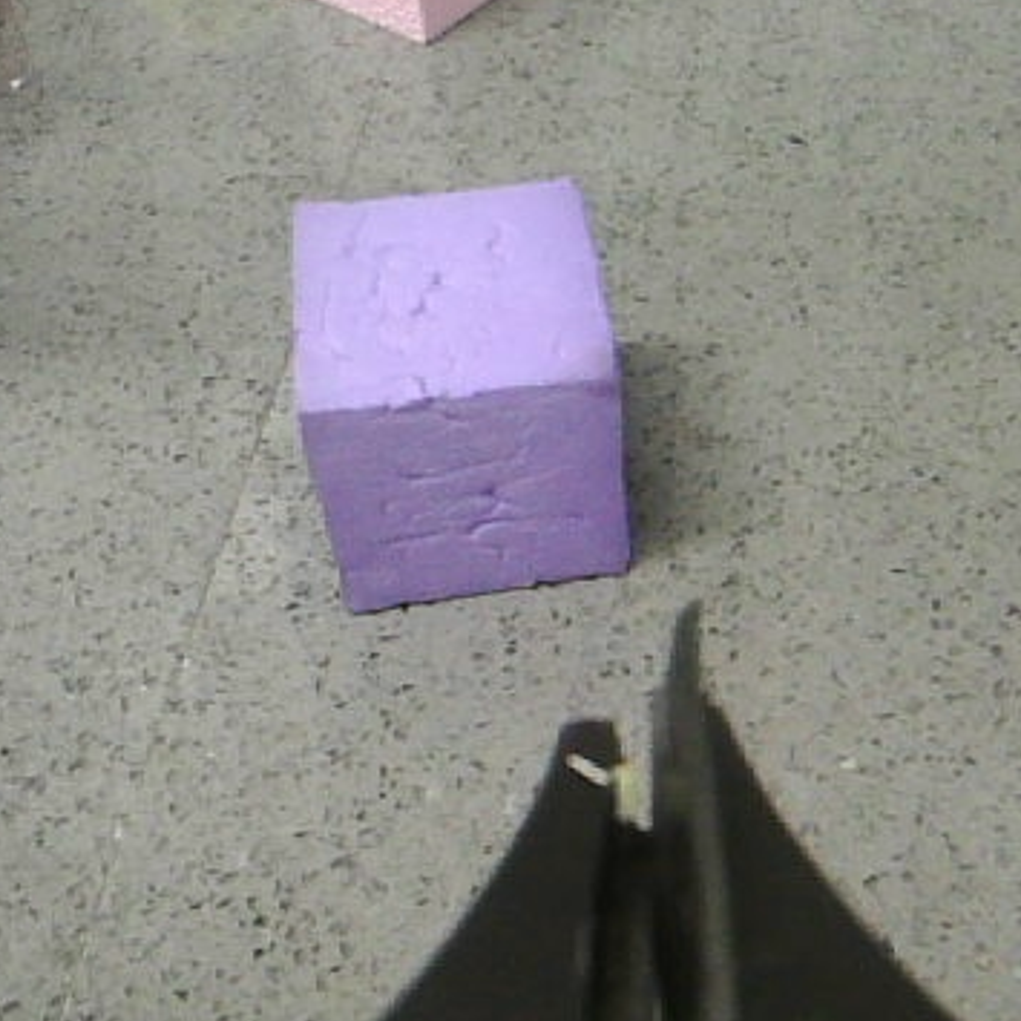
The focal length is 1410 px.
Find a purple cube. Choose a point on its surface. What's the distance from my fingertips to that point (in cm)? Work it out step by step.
Where the fingertips would meet: at (657, 824), depth ≈ 11.7 cm
Purple cube: at (461, 404), depth ≈ 25.3 cm
Forward = object depth - fingertip depth = 25.3 - 11.7 = 13.6 cm
Right of the fingertips ≈ -3.2 cm
Down from the fingertips ≈ -3.8 cm
Total distance = √(forward² + right² + down²) = √(13.6² + (-3.2)² + (-3.8)²) = 14.5 cm
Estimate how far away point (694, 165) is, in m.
0.391
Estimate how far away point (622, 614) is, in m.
0.289
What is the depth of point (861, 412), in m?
0.325
